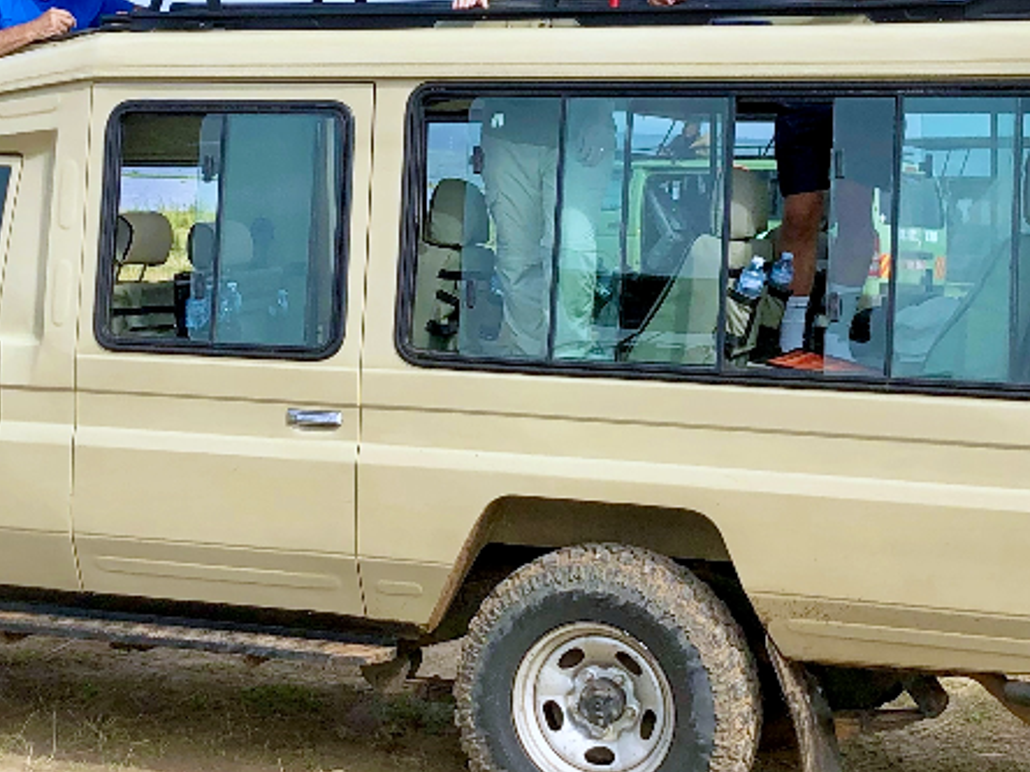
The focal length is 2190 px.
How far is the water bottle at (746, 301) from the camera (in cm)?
588.3
